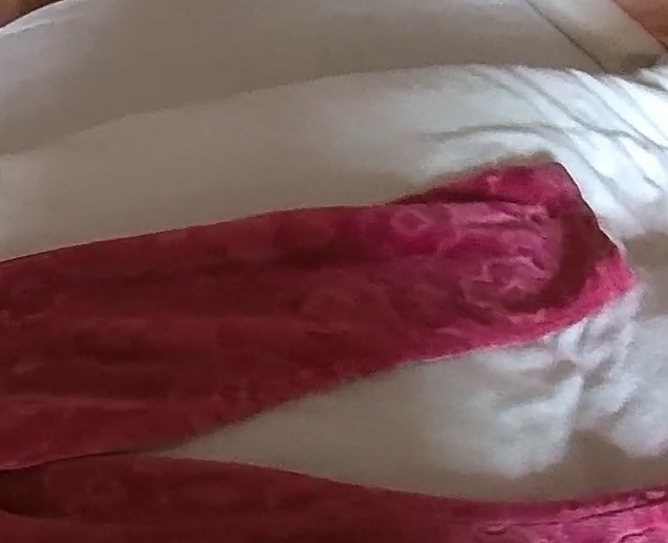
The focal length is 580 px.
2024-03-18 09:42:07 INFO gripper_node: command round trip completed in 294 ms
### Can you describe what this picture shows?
A pinkish-red patterned garment, which looks like a pair of pants, is spread out on wrinkled white bedding.

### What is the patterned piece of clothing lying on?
It is lying on a white fabric surface that looks like bedding.

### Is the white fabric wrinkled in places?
Yes, the white fabric has wrinkles, especially toward the right side.

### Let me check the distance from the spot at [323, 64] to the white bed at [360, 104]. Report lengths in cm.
Around 44.7 cm, point to point.

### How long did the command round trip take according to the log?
294 ms

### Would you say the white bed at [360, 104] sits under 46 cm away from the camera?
no

